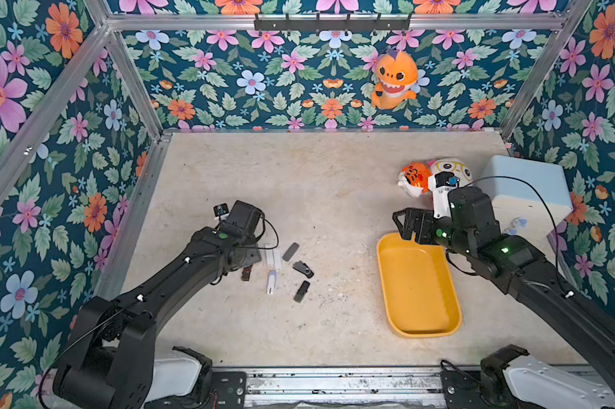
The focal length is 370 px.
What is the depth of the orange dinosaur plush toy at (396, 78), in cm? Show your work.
Edges: (375, 77), (416, 80)
Physical size: about 10.9 cm
Size in the image = sqrt((416 - 375)^2 + (80 - 77)^2) = 41 px
Depth = focal length * physical size / size in the image = 370 * 10.9 / 41 = 98.4 cm
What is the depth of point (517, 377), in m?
0.61
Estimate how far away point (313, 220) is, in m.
1.01
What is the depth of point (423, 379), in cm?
77.0
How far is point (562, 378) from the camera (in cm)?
55.9
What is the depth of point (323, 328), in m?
0.84
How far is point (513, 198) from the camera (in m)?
0.88
